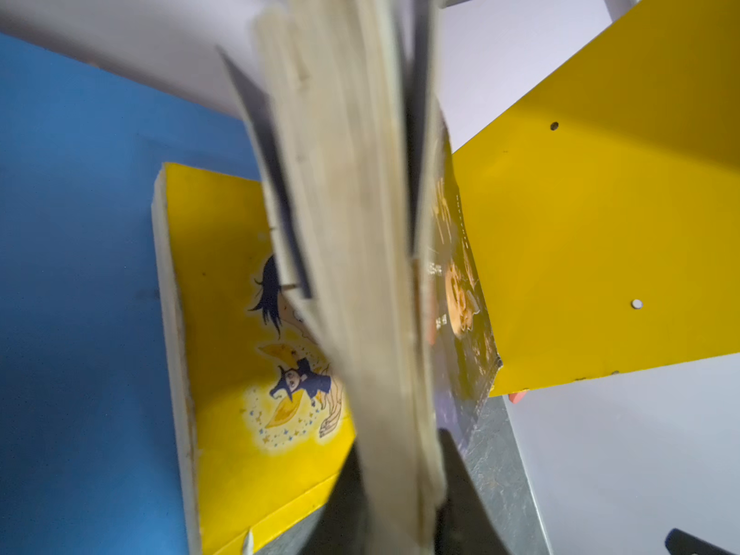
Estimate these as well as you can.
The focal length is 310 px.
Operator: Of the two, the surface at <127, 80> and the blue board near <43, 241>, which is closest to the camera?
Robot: The blue board near <43, 241>
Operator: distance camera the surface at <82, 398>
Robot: 11.7 cm
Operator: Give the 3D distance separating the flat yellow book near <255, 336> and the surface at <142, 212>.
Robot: 7.4 cm
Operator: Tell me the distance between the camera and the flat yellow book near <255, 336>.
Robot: 14.1 cm
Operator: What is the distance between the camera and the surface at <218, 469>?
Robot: 11.9 cm
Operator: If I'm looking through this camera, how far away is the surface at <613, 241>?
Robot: 18.4 cm
